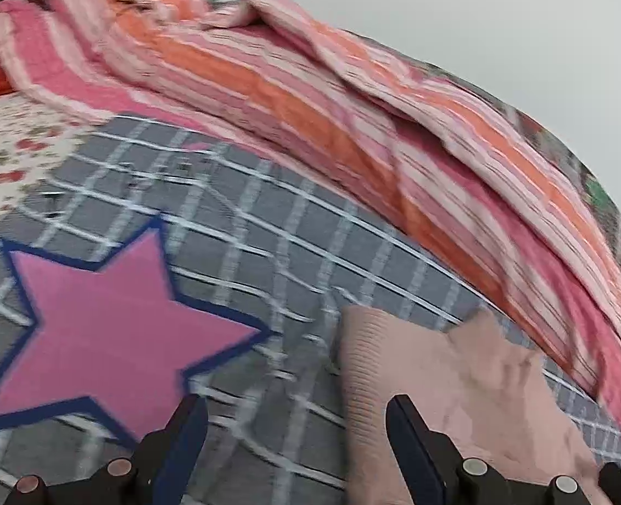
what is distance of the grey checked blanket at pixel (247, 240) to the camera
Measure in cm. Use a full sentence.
From the lens, the grey checked blanket at pixel (247, 240) is about 25.4 cm away.
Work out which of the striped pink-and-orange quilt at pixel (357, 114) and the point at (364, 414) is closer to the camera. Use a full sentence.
The striped pink-and-orange quilt at pixel (357, 114) and the point at (364, 414) differ in depth, and the closer of them is the point at (364, 414).
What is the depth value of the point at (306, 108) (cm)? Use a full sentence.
As far as I can tell, the point at (306, 108) is 35.9 cm from the camera.
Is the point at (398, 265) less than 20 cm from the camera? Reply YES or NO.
NO
